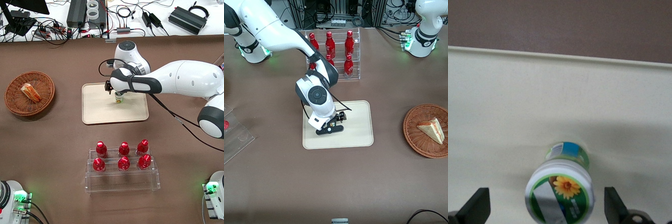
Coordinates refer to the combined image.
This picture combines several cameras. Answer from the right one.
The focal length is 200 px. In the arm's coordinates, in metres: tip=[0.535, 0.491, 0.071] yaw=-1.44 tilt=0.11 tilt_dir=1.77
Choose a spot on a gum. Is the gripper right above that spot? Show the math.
Gum: at (560, 195)
Going straight down, the gripper lands at: (548, 189)
Gap right in the image: about 0.010 m
Gap up in the image: about 0.001 m
Image right, in the arm's axes = (cos(yaw), sin(yaw)) = (cos(-1.44), sin(-1.44)) = (0.130, -0.991)
Image up, in the arm's axes = (-sin(yaw), cos(yaw)) = (0.991, 0.130)
Move = gap right * image right + gap up * image up = 0.010 * (0.130, -0.991) + 0.001 * (0.991, 0.130) = (0.002, -0.010) m
Goal = tip + move = (0.535, 0.491) + (0.002, -0.010) = (0.537, 0.481) m
Distance to move = sqrt(0.002^2 + (-0.010)^2) = 0.010 m
Lined up (within 0.02 m)? 0.010 < 0.02, so yes
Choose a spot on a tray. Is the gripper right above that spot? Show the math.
Tray: at (456, 116)
Going straight down, the gripper lands at: (548, 189)
Gap right in the image: about -0.125 m
Gap up in the image: about 0.051 m
Image right, in the arm's axes = (cos(yaw), sin(yaw)) = (cos(-1.44), sin(-1.44)) = (0.130, -0.991)
Image up, in the arm's axes = (-sin(yaw), cos(yaw)) = (0.991, 0.130)
Move = gap right * image right + gap up * image up = -0.125 * (0.130, -0.991) + 0.051 * (0.991, 0.130) = (0.034, 0.131) m
Goal = tip + move = (0.535, 0.491) + (0.034, 0.131) = (0.569, 0.622) m
Distance to move = sqrt(0.034^2 + 0.131^2) = 0.135 m
Lined up (within 0.02 m)? 0.135 >= 0.02, so no
